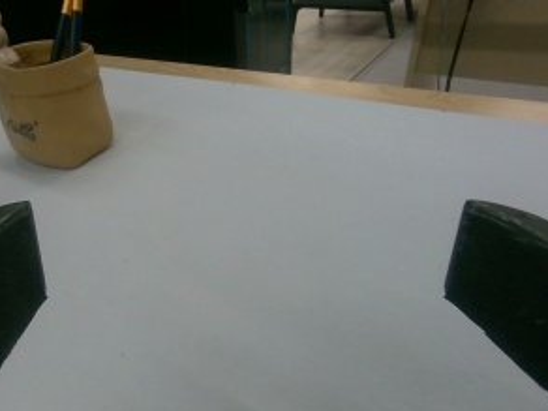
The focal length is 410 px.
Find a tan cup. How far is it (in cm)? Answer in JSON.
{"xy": [51, 98], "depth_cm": 27.8}
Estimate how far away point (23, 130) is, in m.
0.297
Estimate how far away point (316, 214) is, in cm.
24.1
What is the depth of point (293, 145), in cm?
31.3
